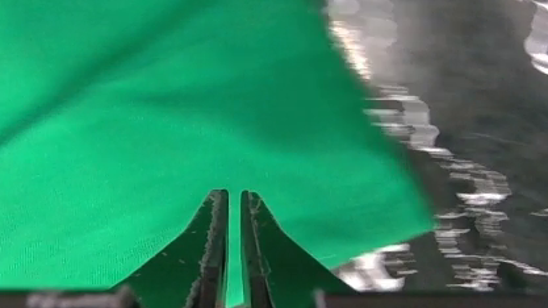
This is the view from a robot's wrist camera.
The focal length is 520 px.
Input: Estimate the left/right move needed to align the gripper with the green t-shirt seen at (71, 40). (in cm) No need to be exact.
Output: Left 5 cm.
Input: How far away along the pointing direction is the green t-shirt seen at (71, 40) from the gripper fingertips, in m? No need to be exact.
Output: 0.05 m.
